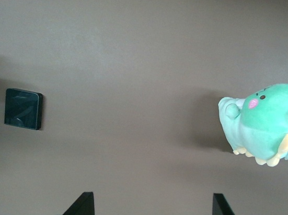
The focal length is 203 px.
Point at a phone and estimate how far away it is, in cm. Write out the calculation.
Position in the image: (23, 108)
Edge pixels: (22, 127), (25, 91)
Apparent span = sqrt((25 - 22)^2 + (127 - 91)^2) = 36 px
True span ≈ 8.2 cm
Distance = focal length * true span / apparent span = 203 * 8.2 / 36 = 46.2 cm
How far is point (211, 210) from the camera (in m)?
0.508
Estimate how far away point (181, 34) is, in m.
0.438
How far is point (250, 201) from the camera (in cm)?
50.5
